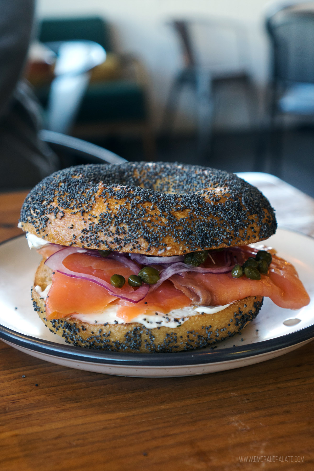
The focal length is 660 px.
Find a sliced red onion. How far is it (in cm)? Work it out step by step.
Position in the image: (111, 289)
Endpoints: (49, 256), (143, 298)
Size in pixels = √((143 - 49)² + (298 - 256)²) = 103 px
Real size ≈ 4.7 cm
Distance = focal length · real size / size in pixels = 660 · 4.7 / 103 = 30.1 cm
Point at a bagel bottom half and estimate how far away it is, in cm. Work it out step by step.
Position in the image: (147, 336)
Endpoints: (41, 319), (254, 317)
Size in pixels = √((254 - 41)² + (319 - 317)²) = 213 px
Real size ≈ 9.4 cm
Distance = focal length · real size / size in pixels = 660 · 9.4 / 213 = 29.1 cm
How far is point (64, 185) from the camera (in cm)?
30.9
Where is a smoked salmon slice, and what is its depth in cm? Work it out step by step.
Position in the image: (168, 291)
Endpoints: (49, 291), (303, 287)
Size in pixels = √((303 - 49)² + (291 - 287)²) = 254 px
Real size ≈ 11.4 cm
Distance = focal length · real size / size in pixels = 660 · 11.4 / 254 = 29.6 cm
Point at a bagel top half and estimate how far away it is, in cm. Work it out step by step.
Position in the image: (147, 209)
Endpoints: (23, 205), (272, 211)
Size in pixels = √((272 - 23)² + (211 - 205)²) = 249 px
Real size ≈ 11.2 cm
Distance = focal length · real size / size in pixels = 660 · 11.2 / 249 = 29.7 cm
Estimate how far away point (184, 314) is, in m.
0.29
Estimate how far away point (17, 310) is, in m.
0.32
